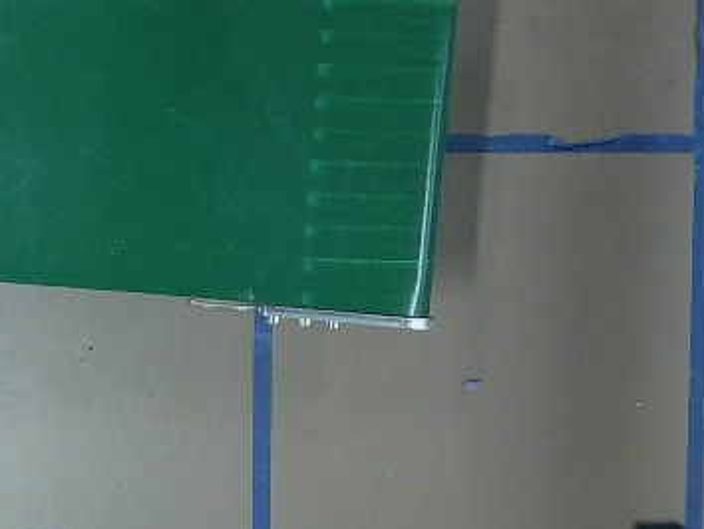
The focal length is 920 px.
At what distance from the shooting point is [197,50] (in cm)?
41.3

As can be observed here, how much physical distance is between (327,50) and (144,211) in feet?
0.37

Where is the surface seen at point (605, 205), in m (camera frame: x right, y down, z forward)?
(0.137, -0.032, 0.509)

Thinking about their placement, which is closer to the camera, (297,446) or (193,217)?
(193,217)

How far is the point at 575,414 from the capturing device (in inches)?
20.49

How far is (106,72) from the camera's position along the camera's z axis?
0.41 metres

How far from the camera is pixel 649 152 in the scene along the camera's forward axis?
1.667ft

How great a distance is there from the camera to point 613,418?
1.716 feet

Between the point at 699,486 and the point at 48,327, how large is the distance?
14.43 inches

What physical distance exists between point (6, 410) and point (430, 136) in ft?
0.88

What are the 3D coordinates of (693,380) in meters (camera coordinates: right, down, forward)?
(0.186, 0.063, 0.525)

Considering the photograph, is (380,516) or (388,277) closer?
(388,277)

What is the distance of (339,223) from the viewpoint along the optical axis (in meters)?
0.43

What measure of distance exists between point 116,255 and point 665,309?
0.30 m

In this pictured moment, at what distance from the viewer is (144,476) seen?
499 mm

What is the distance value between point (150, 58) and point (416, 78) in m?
0.12

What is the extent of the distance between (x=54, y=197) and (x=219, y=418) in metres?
0.16

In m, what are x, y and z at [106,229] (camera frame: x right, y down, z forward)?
(-0.113, -0.016, 0.418)

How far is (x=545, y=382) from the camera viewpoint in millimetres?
517

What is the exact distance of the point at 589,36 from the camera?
19.61 inches
